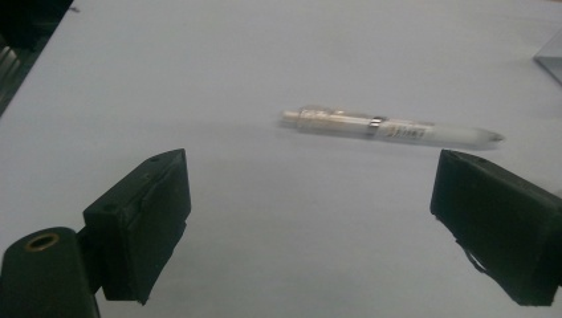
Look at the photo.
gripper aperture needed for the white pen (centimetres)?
1.5
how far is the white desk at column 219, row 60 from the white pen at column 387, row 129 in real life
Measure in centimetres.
12.2
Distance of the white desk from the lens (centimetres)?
19.9
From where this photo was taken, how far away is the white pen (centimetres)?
18.3
